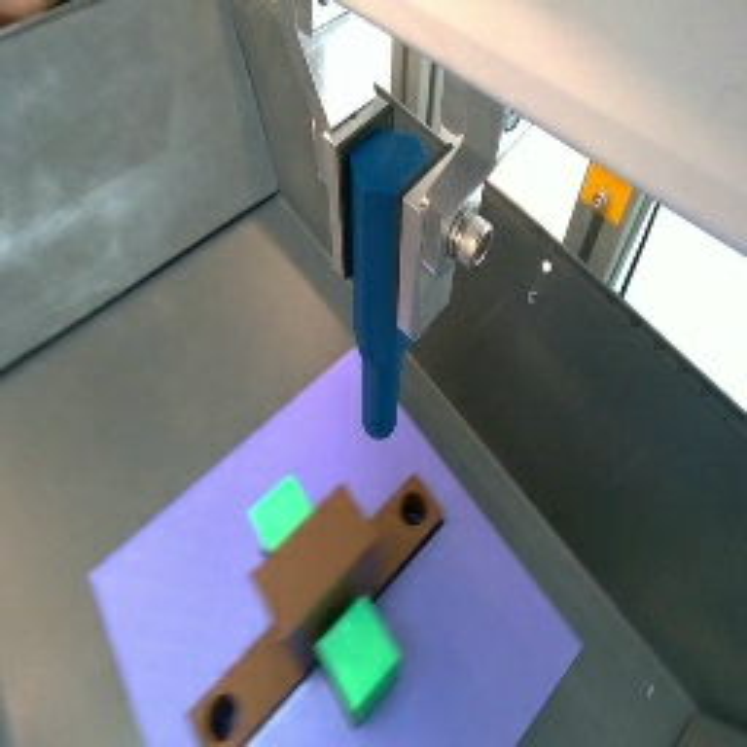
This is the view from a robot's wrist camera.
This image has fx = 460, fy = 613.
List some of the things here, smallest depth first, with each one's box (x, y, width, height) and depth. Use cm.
1. brown block with holes: [254, 487, 125, 178], 22.8 cm
2. green block: [315, 598, 88, 126], 23.1 cm
3. green block: [248, 476, 64, 78], 26.7 cm
4. brown block with holes: [193, 627, 116, 120], 26.8 cm
5. purple square sheet: [90, 353, 491, 394], 28.3 cm
6. brown block with holes: [371, 476, 73, 119], 32.7 cm

